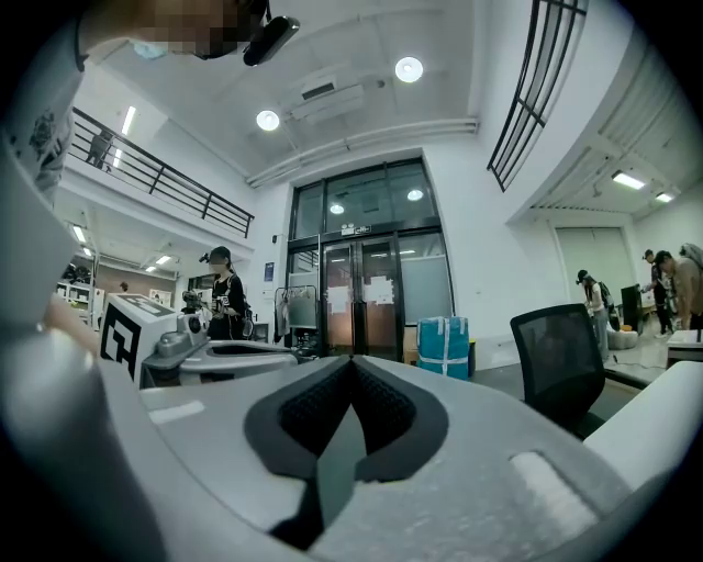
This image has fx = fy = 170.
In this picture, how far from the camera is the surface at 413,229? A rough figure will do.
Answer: 3.0 m
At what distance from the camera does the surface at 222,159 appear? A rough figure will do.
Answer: 3.2 m
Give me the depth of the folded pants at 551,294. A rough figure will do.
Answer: The camera can't see the folded pants from here.
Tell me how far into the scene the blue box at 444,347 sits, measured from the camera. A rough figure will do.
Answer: 1.5 m
